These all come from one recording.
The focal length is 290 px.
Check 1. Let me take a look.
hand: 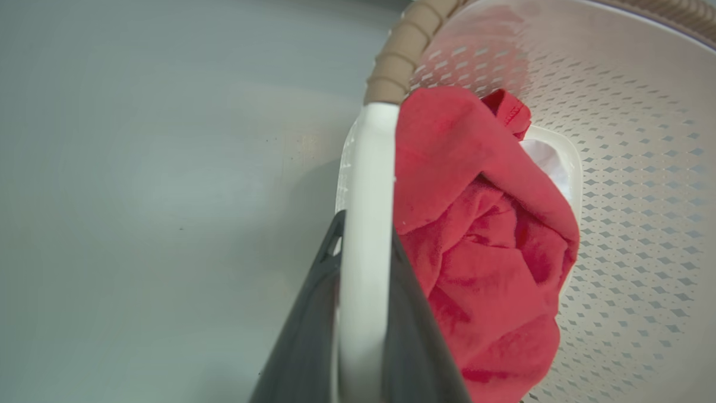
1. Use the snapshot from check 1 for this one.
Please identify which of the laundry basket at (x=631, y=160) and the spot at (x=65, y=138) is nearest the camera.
the spot at (x=65, y=138)
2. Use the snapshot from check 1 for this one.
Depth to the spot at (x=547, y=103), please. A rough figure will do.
approximately 21 cm
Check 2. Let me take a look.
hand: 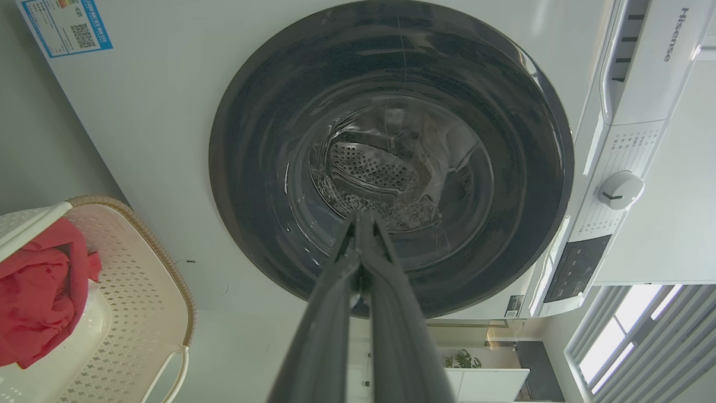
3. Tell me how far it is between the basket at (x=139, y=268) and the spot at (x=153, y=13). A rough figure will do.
approximately 34 cm
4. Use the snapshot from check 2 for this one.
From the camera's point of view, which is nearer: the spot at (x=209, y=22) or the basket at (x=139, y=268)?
the spot at (x=209, y=22)
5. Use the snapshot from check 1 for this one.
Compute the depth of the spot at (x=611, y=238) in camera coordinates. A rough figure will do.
approximately 24 cm
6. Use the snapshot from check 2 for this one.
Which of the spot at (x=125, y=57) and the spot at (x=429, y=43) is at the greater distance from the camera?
the spot at (x=125, y=57)
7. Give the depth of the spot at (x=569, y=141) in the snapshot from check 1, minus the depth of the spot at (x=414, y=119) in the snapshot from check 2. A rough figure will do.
-12 cm
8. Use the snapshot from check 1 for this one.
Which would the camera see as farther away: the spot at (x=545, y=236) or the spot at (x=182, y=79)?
the spot at (x=182, y=79)
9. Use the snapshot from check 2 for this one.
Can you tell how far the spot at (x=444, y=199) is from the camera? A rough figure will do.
approximately 43 cm
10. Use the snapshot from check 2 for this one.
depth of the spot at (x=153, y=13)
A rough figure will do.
approximately 33 cm
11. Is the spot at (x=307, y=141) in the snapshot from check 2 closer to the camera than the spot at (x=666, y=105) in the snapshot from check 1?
nope
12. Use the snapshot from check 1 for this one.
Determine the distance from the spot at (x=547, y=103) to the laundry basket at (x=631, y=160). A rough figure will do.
approximately 9 cm
